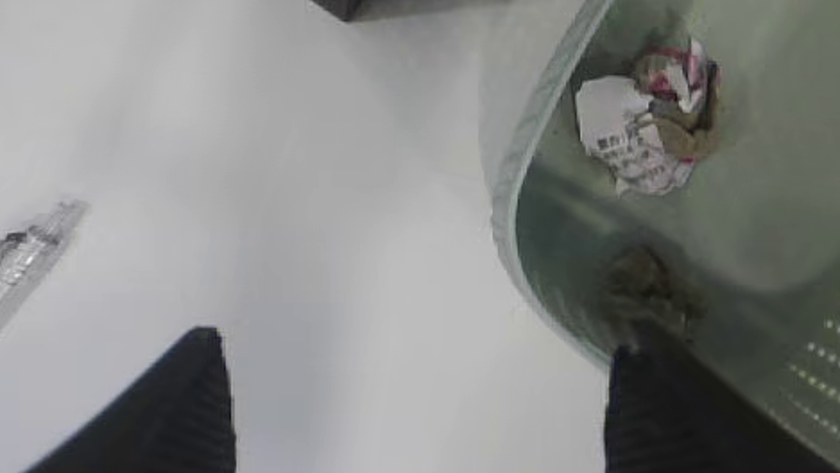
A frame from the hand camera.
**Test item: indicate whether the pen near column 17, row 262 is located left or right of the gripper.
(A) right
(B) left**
(B)

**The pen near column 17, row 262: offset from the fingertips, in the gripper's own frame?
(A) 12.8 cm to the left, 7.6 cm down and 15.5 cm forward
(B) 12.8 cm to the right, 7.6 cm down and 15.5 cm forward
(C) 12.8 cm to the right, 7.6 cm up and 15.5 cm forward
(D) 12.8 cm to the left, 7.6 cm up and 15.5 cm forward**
(A)

